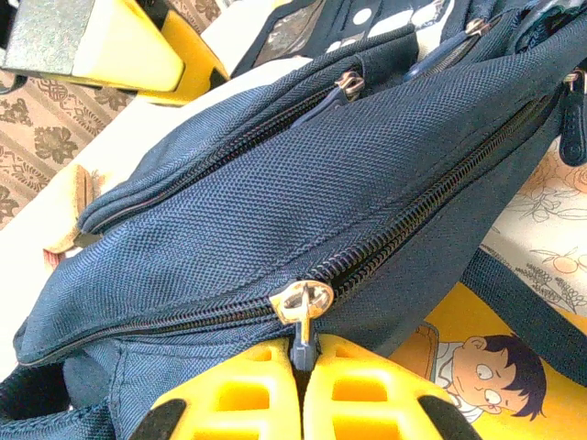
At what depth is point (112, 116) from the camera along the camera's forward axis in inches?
27.14

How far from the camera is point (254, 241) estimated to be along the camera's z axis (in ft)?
0.29

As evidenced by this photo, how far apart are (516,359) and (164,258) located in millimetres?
179

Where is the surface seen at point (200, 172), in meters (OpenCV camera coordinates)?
(-0.027, -0.013, 0.101)

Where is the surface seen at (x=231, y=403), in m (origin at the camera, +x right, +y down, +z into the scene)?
(-0.013, 0.037, 0.071)

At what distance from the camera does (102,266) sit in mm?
100

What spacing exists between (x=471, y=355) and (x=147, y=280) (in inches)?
6.75

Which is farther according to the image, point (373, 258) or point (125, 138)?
point (125, 138)

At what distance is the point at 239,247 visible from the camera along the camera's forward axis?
8.8 cm

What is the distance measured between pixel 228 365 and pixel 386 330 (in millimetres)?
57

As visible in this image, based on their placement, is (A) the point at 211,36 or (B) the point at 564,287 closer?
(B) the point at 564,287

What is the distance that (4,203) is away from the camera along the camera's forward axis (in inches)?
24.02

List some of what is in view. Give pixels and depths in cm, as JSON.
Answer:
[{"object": "silver slider", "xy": [304, 301], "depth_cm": 7.7}]

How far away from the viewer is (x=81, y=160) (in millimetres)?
588

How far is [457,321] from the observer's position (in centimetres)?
20.1

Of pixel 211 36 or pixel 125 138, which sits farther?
pixel 211 36

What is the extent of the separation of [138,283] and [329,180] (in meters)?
0.06

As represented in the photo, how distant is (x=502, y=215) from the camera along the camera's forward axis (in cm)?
23.9
